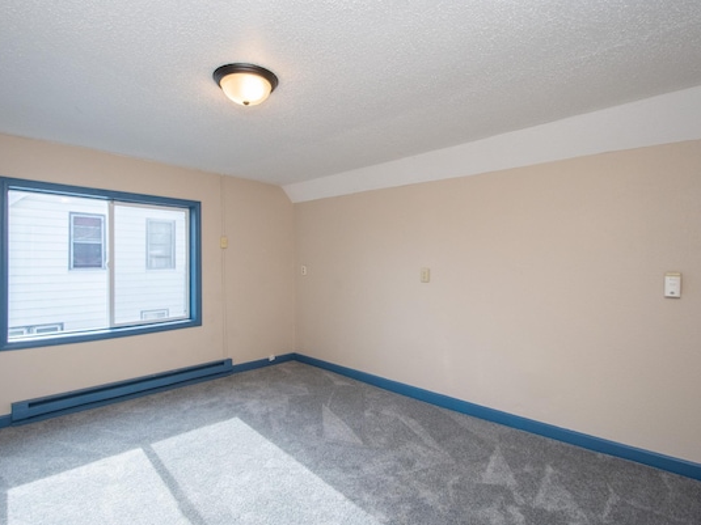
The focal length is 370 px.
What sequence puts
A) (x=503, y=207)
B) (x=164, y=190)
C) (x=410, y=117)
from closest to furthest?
(x=410, y=117), (x=503, y=207), (x=164, y=190)

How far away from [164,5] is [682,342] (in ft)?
10.6

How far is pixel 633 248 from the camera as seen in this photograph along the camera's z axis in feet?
8.18

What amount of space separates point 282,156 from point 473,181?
5.59ft

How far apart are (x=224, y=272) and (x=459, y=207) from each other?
257cm

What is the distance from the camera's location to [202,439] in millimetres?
2597

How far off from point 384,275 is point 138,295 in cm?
250

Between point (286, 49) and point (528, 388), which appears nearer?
point (286, 49)

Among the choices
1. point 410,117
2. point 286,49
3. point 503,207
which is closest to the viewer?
point 286,49

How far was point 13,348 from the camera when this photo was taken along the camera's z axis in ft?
8.84

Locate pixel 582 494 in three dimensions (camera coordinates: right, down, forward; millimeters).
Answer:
(1254, 1265, 2128)

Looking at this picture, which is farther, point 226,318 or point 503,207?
point 226,318

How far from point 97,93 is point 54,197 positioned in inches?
63.5

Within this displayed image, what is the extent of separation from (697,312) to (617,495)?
1151 mm

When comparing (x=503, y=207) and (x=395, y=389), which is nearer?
(x=503, y=207)

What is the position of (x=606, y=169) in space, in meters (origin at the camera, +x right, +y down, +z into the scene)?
(1.68, -0.62, 2.57)

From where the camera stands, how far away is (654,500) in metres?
2.10

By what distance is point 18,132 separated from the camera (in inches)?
103

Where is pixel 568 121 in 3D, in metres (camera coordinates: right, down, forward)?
(1.45, -0.95, 2.58)

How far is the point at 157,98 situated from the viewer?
2.12 meters

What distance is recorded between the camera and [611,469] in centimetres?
239

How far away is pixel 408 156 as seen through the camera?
3.43 metres

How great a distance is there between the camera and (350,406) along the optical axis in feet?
10.8
